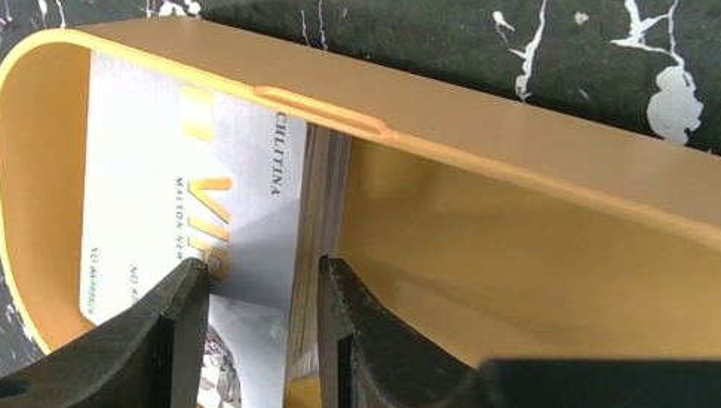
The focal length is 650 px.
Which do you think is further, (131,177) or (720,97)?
(131,177)

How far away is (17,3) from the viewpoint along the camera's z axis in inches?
7.76

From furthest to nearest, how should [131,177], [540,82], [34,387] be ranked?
[131,177], [540,82], [34,387]

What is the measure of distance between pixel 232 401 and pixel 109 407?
0.097 m

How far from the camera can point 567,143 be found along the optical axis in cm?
10.6

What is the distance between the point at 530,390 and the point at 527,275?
4.30 inches

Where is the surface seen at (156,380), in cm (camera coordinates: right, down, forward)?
(-3.0, 2.6, 9.2)

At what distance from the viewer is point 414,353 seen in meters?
0.090

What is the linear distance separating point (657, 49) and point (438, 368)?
7.4 cm

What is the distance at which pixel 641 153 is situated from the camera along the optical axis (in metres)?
0.107

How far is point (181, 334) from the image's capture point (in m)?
0.111

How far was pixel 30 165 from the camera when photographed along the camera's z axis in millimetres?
160

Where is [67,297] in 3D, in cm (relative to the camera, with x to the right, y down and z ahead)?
(-8.5, 2.7, 17.9)

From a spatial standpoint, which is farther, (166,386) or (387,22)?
(387,22)

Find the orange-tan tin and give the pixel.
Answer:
(554, 263)

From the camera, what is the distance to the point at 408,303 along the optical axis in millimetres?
159

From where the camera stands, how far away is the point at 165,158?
0.143 m

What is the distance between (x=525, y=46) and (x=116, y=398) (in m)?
0.099
